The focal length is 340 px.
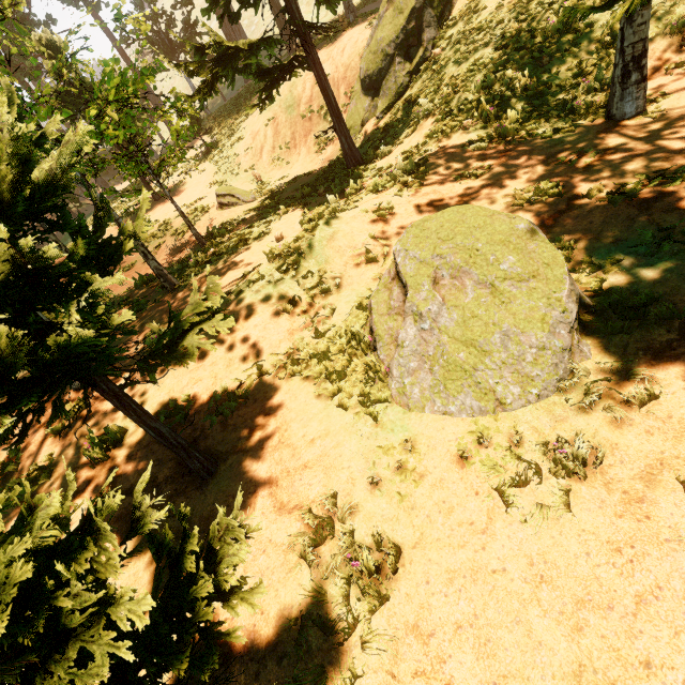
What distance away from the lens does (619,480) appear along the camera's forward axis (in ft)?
9.49

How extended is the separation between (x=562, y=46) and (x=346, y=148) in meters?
7.06

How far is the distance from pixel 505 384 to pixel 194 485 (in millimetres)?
4269

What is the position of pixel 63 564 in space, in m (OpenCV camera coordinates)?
(-0.97, 0.77, 1.19)

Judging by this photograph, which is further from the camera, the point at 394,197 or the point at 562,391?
the point at 394,197

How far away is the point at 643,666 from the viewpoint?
2121 millimetres

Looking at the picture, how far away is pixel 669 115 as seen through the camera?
7.11 metres

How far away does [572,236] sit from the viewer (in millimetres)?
5469

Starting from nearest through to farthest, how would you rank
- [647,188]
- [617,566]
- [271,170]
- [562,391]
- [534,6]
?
[617,566] < [562,391] < [647,188] < [534,6] < [271,170]

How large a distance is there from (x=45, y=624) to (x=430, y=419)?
349 centimetres

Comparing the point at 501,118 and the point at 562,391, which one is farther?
the point at 501,118

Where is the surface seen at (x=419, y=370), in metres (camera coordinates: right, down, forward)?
(0.97, 0.36, 4.34)

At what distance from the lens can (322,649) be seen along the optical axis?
2797 mm

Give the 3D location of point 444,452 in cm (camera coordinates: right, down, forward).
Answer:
(109, 117, 366)

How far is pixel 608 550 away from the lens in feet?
8.47

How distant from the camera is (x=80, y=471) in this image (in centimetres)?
591

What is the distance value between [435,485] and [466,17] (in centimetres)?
1625

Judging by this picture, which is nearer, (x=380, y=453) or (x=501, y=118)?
(x=380, y=453)

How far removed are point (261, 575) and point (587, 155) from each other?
368 inches

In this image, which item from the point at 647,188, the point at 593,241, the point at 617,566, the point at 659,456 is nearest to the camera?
the point at 617,566

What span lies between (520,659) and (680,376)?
2.94 m

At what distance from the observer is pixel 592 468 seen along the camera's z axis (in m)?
2.97

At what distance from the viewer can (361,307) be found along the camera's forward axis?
6.21 meters
